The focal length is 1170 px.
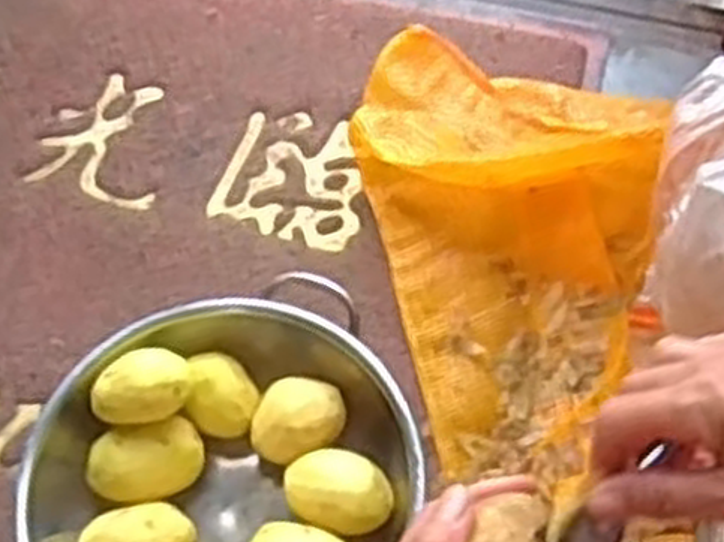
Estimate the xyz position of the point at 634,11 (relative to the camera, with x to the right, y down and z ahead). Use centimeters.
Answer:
(27.2, -25.8, 117.2)

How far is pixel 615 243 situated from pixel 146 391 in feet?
1.43

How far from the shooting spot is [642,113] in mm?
1044

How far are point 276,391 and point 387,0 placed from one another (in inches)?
17.69

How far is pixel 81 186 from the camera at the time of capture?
3.644 feet

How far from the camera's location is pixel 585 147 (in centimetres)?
100.0

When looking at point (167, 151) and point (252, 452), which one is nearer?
point (252, 452)

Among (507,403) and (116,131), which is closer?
(507,403)

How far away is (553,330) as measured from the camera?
101.7cm

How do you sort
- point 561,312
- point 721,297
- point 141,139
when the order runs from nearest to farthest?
point 721,297 → point 561,312 → point 141,139

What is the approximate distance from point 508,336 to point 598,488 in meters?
0.59

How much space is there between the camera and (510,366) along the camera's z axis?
100.3 cm

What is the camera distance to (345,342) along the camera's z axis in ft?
3.05

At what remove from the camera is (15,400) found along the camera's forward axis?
1.02 m

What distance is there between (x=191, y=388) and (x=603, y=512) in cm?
56.2

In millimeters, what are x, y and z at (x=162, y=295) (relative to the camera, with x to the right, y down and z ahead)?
(-178, 23, 1050)

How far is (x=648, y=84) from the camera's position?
3.668 feet

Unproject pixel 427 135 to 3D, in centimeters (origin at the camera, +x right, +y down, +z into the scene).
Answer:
(5.8, -11.9, 103.7)

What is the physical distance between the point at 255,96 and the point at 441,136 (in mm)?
209

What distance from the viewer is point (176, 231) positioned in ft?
3.54

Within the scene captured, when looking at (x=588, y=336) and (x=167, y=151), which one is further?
(x=167, y=151)

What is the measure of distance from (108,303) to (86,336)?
0.116ft

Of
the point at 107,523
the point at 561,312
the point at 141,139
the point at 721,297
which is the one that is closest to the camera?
the point at 721,297
